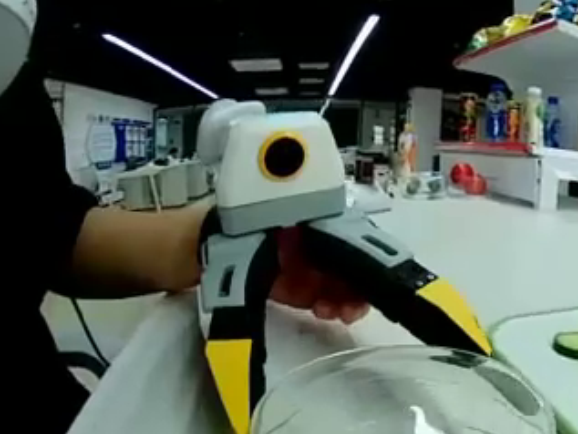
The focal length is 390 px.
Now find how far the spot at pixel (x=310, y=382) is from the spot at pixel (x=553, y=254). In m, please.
0.460 meters
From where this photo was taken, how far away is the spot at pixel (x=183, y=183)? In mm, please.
6690 millimeters
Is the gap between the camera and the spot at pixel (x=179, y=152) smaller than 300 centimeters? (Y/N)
N
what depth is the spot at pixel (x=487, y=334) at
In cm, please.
23.7 centimeters
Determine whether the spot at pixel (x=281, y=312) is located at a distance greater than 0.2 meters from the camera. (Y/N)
Y
